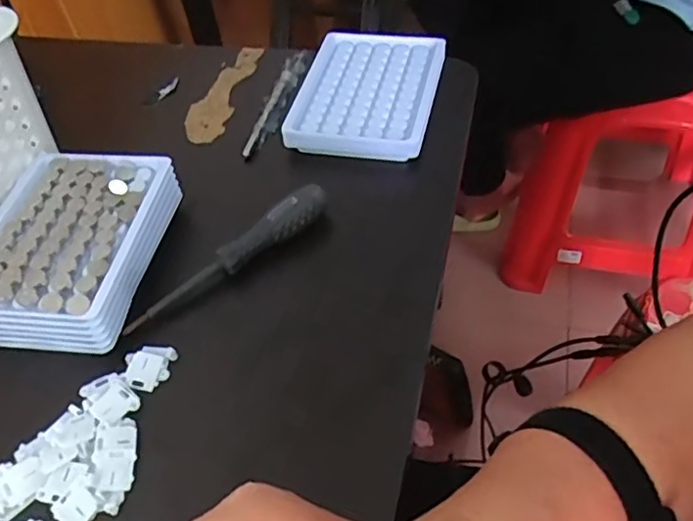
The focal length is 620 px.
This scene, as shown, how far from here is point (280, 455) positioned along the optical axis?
0.980ft

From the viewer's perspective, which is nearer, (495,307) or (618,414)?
(618,414)

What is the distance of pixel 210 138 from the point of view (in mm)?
471

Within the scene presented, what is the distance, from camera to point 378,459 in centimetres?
27.9

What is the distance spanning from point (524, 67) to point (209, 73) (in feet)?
1.884

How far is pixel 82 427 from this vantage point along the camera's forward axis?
317 mm

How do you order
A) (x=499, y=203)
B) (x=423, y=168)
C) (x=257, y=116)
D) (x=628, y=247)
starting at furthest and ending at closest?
(x=499, y=203) → (x=628, y=247) → (x=257, y=116) → (x=423, y=168)

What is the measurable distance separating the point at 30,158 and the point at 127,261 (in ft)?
0.401

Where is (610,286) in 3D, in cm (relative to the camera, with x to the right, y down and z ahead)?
(49.6, 4.9, 116.7)

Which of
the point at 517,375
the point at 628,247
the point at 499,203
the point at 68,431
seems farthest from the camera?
the point at 499,203

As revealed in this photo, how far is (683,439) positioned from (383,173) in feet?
0.813

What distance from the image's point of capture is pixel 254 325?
35.6 cm

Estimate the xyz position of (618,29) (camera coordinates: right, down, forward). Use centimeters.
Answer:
(37.9, -32.1, 86.5)

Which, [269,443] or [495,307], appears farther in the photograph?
[495,307]

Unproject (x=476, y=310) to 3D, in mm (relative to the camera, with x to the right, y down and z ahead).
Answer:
(303, 118, 1453)

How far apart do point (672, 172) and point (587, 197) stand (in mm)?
373

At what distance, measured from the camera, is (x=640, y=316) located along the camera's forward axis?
2.330 ft

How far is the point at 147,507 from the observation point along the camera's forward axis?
0.959ft

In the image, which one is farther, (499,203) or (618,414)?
(499,203)

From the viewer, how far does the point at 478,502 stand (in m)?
0.238

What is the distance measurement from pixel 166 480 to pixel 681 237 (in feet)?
3.791

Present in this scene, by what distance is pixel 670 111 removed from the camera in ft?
3.271

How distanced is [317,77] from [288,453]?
0.956 ft
